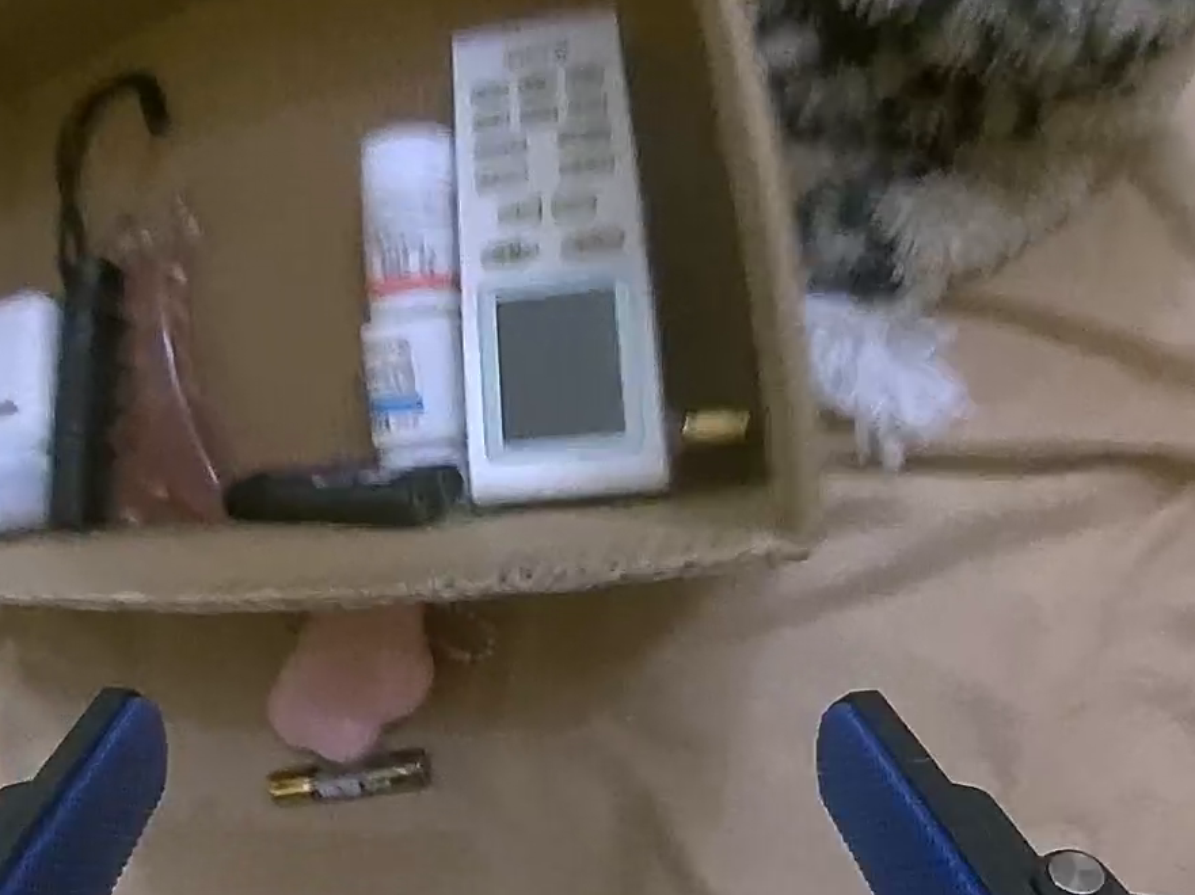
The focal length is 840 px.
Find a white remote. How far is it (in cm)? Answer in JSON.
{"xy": [566, 412], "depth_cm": 18.0}
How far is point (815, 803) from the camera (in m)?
0.166
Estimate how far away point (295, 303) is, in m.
0.231
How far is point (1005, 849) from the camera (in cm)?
6.9
